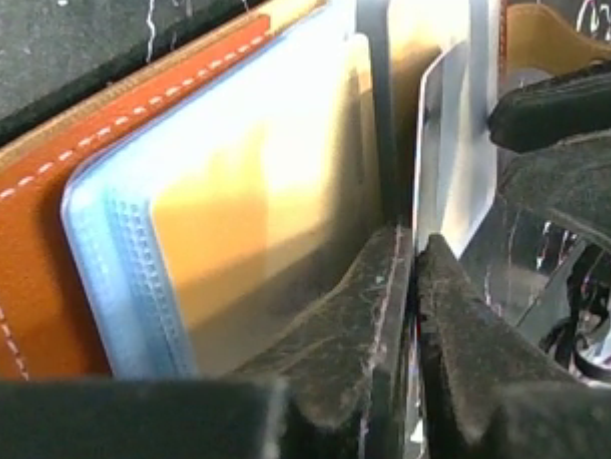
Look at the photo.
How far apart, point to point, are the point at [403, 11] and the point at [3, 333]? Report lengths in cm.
9.3 cm

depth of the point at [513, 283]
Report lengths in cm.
30.7 cm

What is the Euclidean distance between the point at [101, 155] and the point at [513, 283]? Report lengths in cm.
23.4 cm

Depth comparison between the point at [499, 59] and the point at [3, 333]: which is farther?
the point at [499, 59]

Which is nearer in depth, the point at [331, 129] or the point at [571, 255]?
the point at [331, 129]

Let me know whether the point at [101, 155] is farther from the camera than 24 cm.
no

